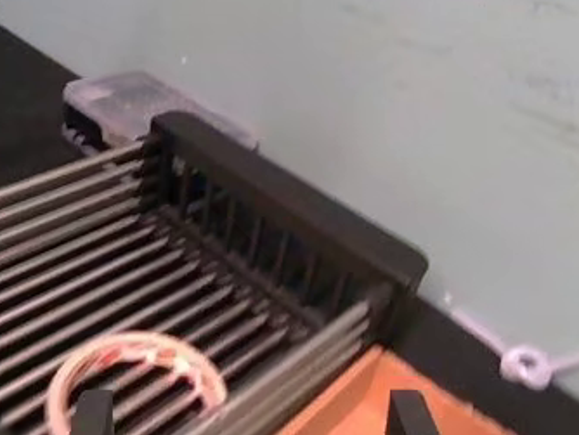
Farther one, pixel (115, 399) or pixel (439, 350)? pixel (439, 350)
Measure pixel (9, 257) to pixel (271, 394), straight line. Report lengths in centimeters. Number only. 20.2
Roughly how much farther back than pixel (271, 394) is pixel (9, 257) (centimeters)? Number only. 9.9
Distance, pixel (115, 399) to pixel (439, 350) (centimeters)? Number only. 21.1
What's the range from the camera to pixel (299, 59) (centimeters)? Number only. 49.9
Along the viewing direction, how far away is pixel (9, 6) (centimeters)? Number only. 76.4
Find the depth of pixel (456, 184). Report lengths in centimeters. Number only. 44.9
